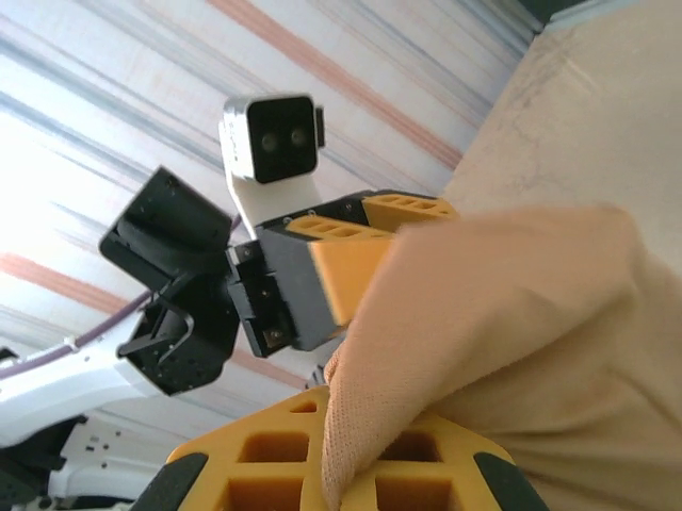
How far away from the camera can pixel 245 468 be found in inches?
2.37

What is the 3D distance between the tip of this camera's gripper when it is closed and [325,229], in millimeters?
97

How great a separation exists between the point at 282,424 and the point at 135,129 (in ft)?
2.271

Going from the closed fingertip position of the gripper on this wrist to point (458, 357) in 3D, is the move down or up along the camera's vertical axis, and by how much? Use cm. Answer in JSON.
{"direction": "up", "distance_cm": 1.8}

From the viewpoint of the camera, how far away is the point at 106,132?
643 millimetres

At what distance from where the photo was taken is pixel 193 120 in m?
0.667

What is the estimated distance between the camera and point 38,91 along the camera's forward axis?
0.610 metres

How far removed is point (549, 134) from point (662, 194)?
0.203 meters

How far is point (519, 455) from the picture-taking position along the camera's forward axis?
84 millimetres

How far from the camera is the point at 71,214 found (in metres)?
0.663

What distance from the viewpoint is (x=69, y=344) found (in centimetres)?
34.3

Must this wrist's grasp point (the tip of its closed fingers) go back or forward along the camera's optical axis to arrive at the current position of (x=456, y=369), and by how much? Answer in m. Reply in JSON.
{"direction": "back", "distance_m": 0.028}

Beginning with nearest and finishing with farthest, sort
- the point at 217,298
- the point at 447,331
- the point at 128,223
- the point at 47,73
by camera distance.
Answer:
the point at 447,331
the point at 128,223
the point at 217,298
the point at 47,73

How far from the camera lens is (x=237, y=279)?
0.675 feet

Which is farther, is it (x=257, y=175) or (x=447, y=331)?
(x=257, y=175)

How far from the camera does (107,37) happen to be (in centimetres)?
61.2

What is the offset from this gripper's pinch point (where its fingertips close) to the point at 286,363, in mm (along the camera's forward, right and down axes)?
(721, -102, 181)

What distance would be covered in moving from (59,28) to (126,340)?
1.755 feet

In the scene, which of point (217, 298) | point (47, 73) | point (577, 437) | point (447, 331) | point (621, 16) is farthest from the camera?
point (47, 73)

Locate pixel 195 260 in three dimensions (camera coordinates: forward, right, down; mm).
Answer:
(259, -88, 5)

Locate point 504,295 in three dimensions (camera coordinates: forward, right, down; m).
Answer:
(0.074, 0.029, 0.008)

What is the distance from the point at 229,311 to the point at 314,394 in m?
0.217

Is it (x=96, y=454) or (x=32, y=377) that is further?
(x=96, y=454)

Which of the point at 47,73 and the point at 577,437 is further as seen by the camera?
the point at 47,73

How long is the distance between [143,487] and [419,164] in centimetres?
63.3

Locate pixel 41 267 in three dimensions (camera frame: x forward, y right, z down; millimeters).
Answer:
(674, -482, 24)

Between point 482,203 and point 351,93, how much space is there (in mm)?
294
